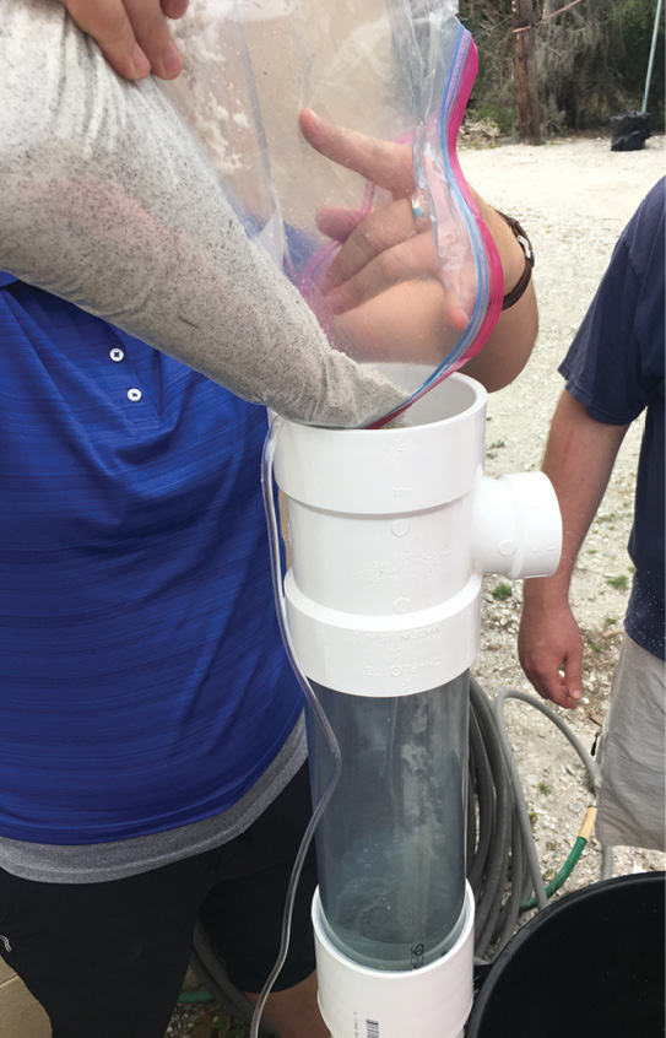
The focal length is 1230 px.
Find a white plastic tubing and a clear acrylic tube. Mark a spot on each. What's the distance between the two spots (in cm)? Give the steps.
White plastic tubing: at (402, 544), depth: about 73.0 cm
Clear acrylic tube: at (394, 825), depth: about 80.8 cm
Offset across the image: about 18.6 cm
Depth offset = 80.8 - 73.0 = 7.8 cm
Straight-line distance = sqrt(offset across the image^2 + depth offset^2) = sqrt(18.6^2 + 7.8^2) = 20.2 cm
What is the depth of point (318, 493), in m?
0.73
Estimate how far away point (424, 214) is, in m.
0.73
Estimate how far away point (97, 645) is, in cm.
101.6
